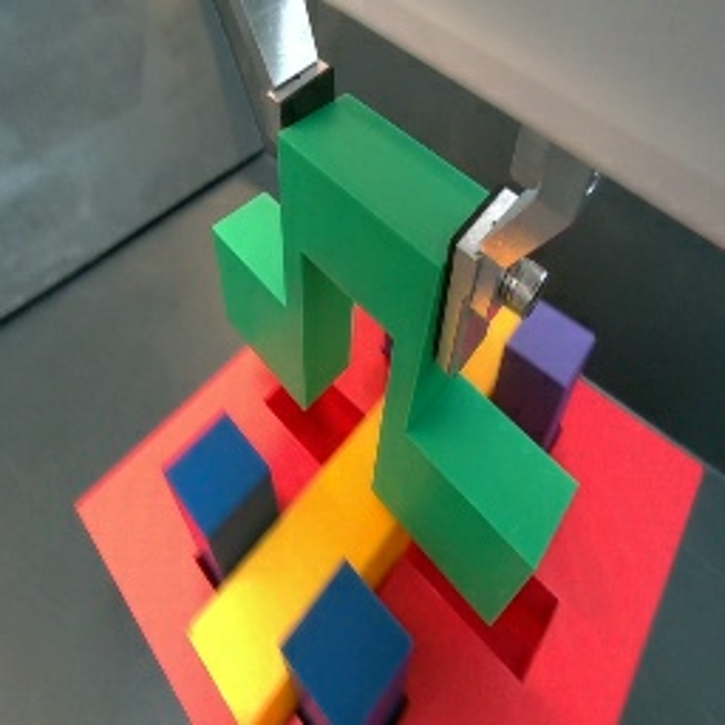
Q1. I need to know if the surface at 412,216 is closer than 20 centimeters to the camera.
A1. yes

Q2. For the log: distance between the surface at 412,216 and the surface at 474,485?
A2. 7.0 centimeters

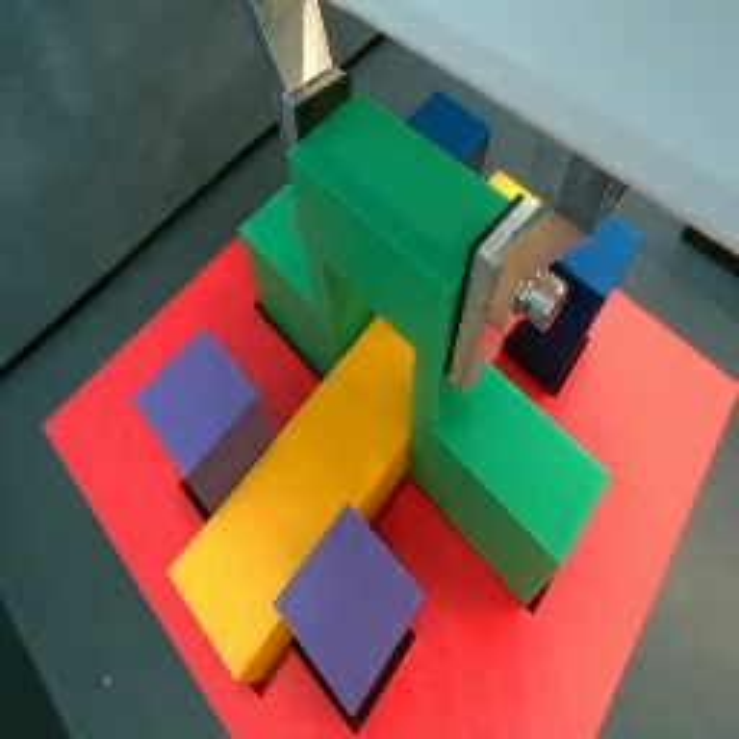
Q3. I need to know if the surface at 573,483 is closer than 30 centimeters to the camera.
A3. yes

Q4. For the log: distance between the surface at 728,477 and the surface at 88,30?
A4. 42.5 centimeters

